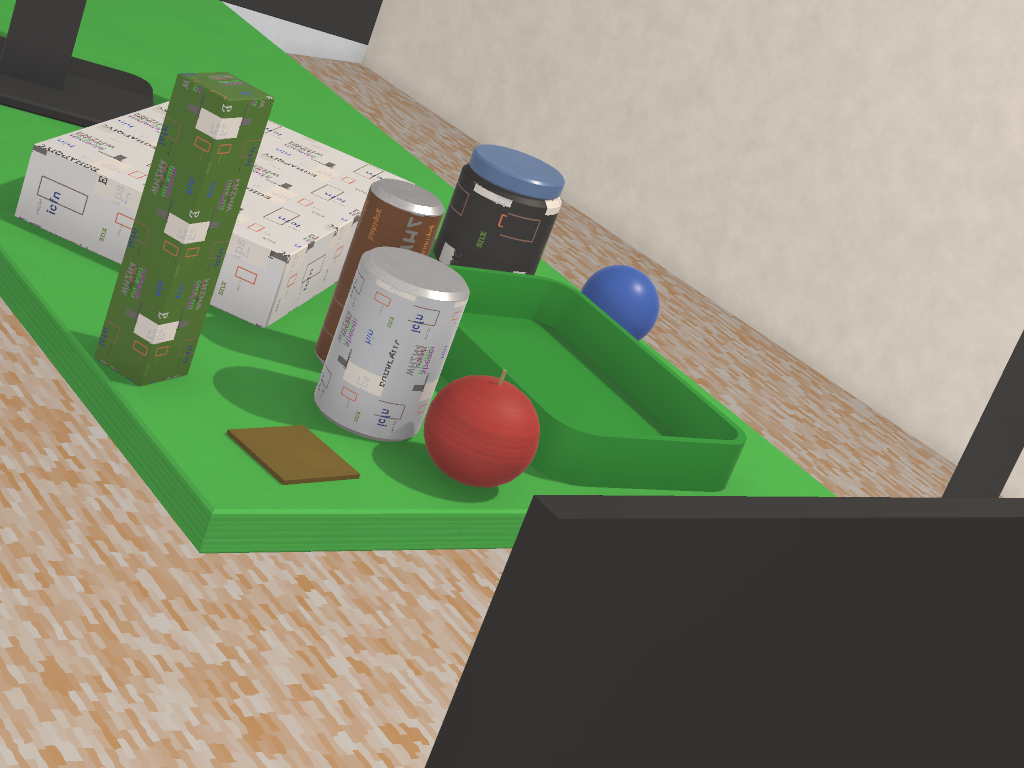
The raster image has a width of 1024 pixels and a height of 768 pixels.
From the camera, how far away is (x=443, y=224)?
1.607 meters

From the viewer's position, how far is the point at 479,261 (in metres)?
1.581

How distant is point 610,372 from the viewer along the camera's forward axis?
59.12 inches

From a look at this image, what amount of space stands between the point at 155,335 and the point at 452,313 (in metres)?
0.188

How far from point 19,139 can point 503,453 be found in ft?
1.850

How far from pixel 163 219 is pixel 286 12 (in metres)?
0.566

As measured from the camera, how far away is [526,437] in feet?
3.959

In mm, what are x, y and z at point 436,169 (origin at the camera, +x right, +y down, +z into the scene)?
(-196, -557, 4963)

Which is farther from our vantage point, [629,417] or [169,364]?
[629,417]

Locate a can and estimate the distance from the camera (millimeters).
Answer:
(391, 344), 1216 millimeters

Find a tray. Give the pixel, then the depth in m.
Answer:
[591, 388], 1.463 m

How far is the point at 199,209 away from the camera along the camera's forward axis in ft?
3.792

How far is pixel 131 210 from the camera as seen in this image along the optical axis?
4.433 ft

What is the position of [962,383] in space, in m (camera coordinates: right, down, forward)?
(1.004, -0.001, 4.258)

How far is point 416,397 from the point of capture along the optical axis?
1.240 m

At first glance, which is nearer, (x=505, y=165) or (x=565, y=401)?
(x=565, y=401)

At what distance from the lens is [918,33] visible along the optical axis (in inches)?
170.45

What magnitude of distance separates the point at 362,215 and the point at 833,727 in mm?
479

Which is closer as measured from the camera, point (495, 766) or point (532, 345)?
point (495, 766)
